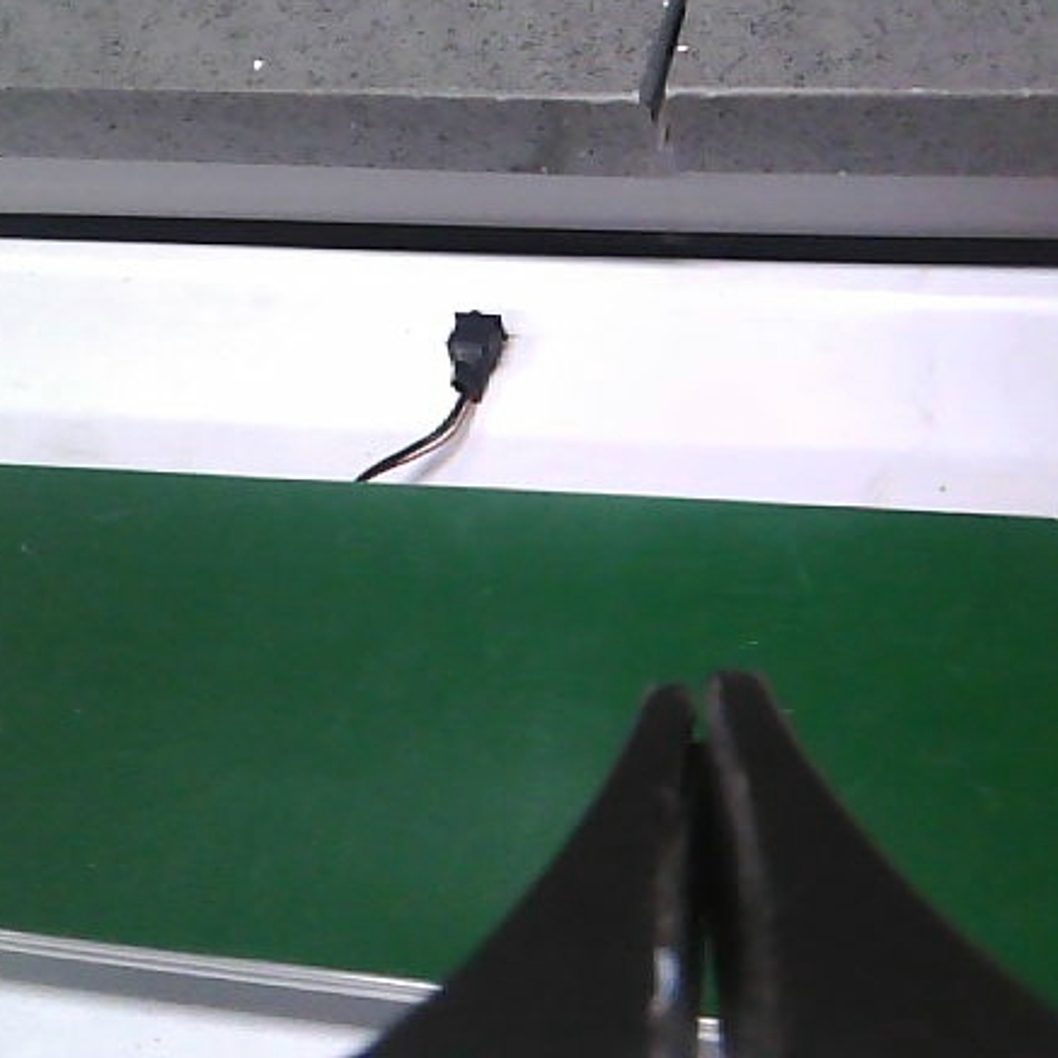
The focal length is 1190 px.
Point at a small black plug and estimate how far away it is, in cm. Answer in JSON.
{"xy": [475, 342], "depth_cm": 50.6}
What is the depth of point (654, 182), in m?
0.517
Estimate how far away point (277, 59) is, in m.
0.500
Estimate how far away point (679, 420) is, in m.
0.484
